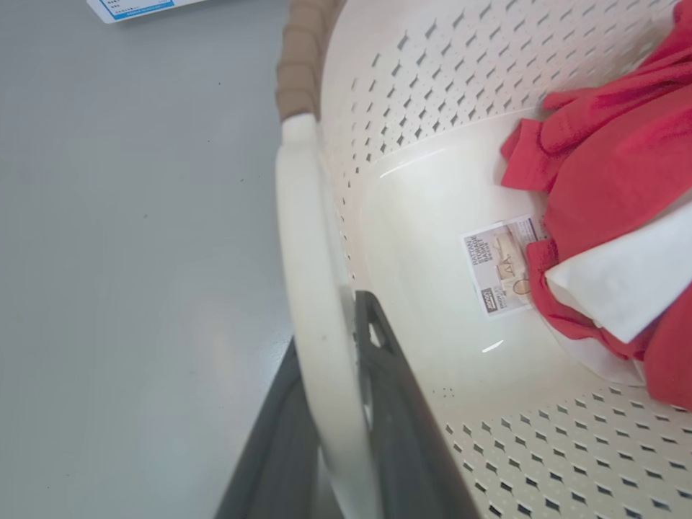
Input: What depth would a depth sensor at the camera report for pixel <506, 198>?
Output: about 8.4 inches
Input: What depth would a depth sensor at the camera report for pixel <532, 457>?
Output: about 6.6 inches
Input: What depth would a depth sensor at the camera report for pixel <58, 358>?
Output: about 15.2 inches
